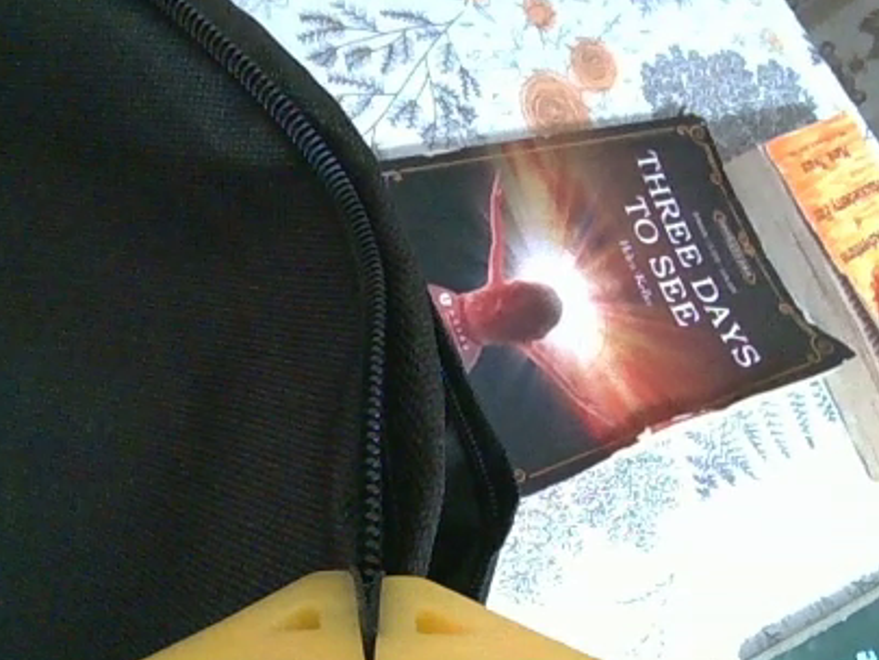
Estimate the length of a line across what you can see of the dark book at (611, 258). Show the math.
Real span ≈ 13.6 cm
Opposite edges: (560, 135), (678, 418)
Apparent span = √((678 - 560)² + (418 - 135)²) = 307 px
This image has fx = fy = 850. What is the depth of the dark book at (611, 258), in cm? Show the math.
Distance = focal length × real span / apparent span = 850 × 13.6 / 307 = 37.7 cm
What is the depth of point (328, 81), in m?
0.36
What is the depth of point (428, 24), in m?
0.39
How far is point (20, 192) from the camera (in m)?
0.21
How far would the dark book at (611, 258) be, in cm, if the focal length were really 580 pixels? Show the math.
Distance = focal length × real span / apparent span = 580 × 13.6 / 307 = 25.7 cm
